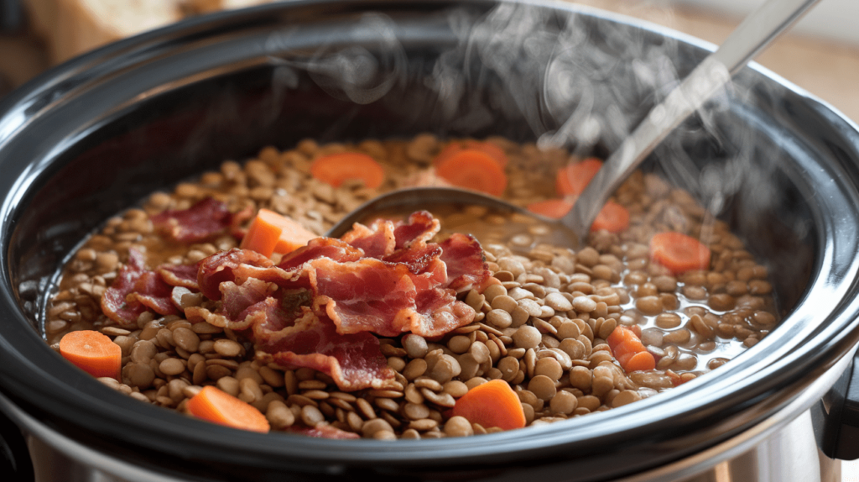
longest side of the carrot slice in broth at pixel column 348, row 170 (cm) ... 3.1
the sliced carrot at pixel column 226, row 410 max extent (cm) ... 2.3
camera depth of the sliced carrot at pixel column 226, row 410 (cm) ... 29.9
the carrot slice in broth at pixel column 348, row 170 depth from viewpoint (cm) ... 45.7
